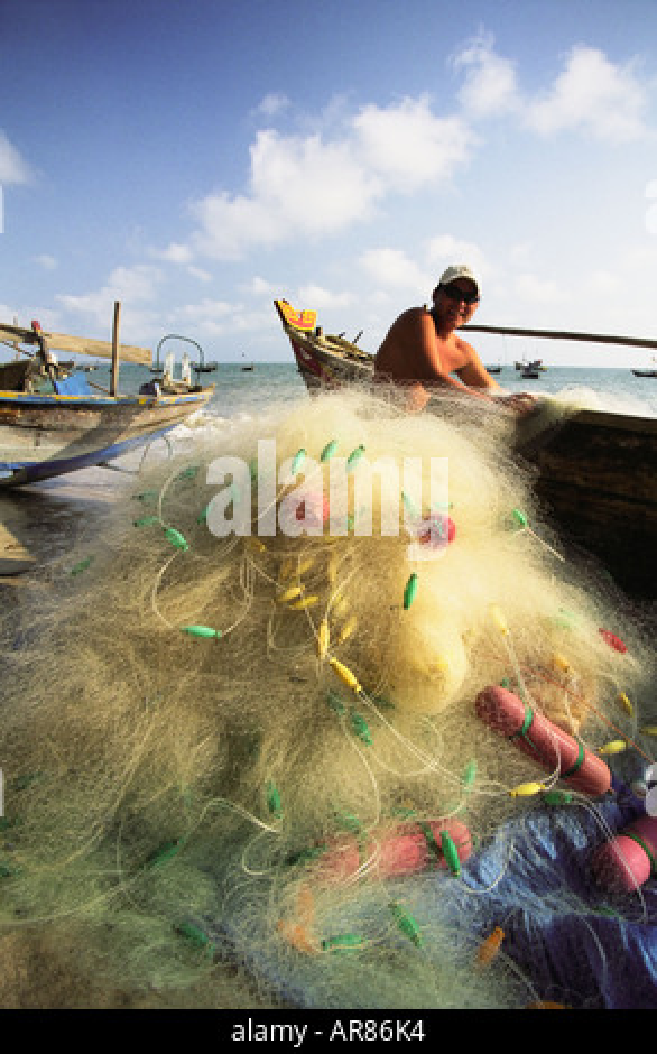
Check which of the shirtless man at x=440, y=348 and point x=5, y=801 is farther from the camera.

The shirtless man at x=440, y=348, by depth.

For this image, determine the depth of point x=402, y=743. Measure in m.

Looks like 1.49 m.

Depth of point x=297, y=904 from the viewer in m?

About 1.34 m from the camera.

What is the distance between the camera and point x=476, y=904 in m?

1.40 m or so.

I'd like to know the distance between the shirtless man at x=440, y=348 and point x=476, y=904. Measure in m.

Best guess: 2.31 m.

What is the Euclidean distance between point x=5, y=801 and point x=402, y=743 in m?

~1.00 m

